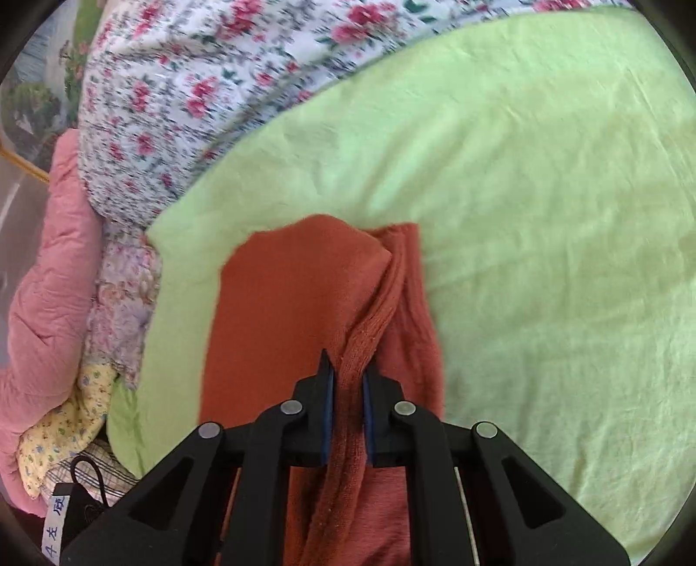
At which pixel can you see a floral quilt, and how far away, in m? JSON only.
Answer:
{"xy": [195, 87], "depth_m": 0.179}

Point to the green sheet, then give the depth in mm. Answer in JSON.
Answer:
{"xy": [543, 218], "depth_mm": 105}

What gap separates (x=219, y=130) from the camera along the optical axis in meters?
0.236

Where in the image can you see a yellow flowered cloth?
(65, 435)

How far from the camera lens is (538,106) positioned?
106mm

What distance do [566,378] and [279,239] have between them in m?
0.200

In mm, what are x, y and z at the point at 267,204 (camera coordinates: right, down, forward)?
(-87, -92, 283)

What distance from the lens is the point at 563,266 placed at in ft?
0.308

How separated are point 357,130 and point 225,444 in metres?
0.211

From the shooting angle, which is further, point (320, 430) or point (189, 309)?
point (189, 309)

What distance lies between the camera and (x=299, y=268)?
0.167m

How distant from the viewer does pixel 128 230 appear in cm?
57.2

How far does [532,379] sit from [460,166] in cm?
12.6

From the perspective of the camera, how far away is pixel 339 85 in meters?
0.179

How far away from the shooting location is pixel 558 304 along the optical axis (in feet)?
0.298

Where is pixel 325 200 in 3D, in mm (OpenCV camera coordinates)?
(-17, -75, 225)

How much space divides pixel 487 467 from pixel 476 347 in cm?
7.2

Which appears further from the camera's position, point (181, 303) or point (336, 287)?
point (181, 303)

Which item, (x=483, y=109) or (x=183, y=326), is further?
(x=183, y=326)

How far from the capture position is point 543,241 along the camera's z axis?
103 mm

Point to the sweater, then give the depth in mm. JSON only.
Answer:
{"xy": [296, 295], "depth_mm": 163}

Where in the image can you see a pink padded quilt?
[43,282]
